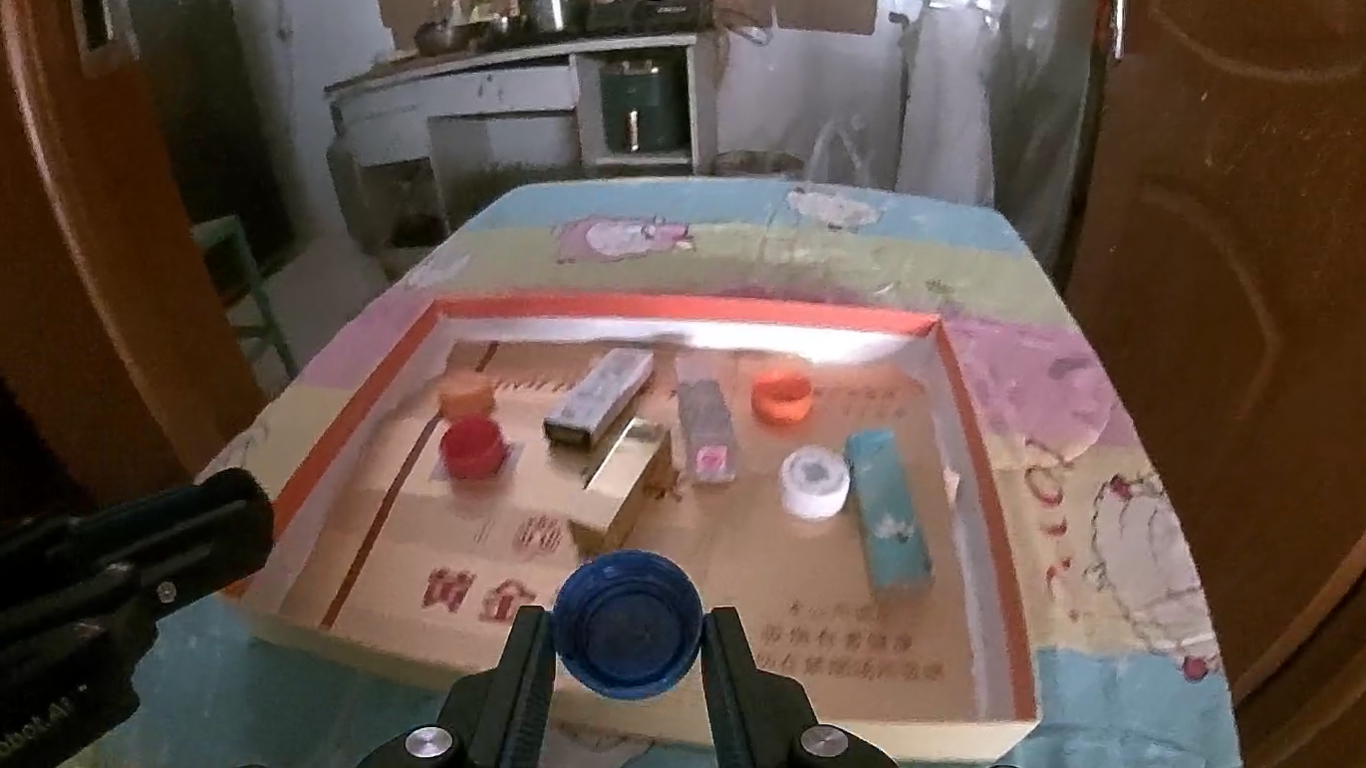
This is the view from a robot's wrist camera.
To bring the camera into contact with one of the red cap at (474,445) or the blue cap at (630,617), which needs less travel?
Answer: the blue cap
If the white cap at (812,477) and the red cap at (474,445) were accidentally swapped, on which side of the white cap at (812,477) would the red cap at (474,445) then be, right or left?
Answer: right
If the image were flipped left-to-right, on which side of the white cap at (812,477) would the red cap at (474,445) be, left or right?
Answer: right
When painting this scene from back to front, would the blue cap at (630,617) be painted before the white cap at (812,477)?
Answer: no
